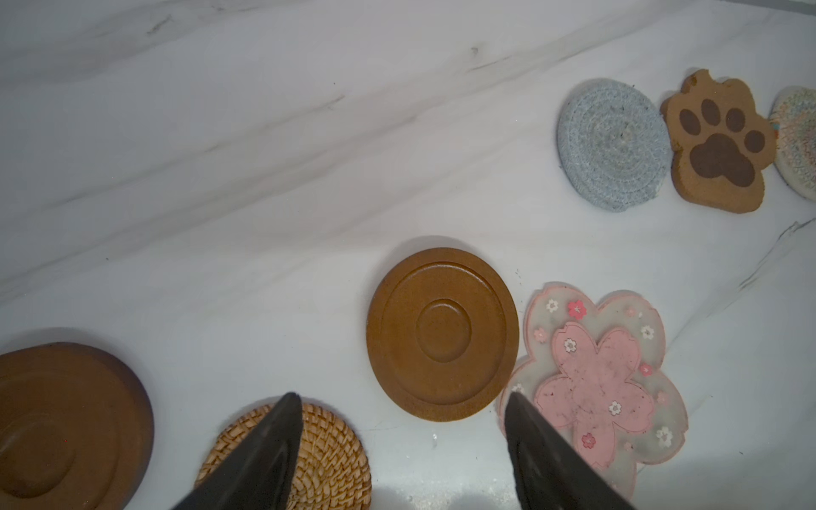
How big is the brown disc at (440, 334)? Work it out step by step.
True size: about 10.8 cm
Opposite edges: (366, 334), (518, 334)
Size in pixels = 518 - 366 = 152 px
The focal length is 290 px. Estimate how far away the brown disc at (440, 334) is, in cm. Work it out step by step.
Distance from the camera = focal length * true size / size in pixels = 290 * 10.8 / 152 = 20.6 cm
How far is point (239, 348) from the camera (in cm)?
18.8
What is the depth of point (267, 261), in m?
0.197
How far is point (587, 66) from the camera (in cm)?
25.4
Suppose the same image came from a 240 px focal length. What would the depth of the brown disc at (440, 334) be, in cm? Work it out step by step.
Distance from the camera = focal length * true size / size in pixels = 240 * 10.8 / 152 = 17.1 cm
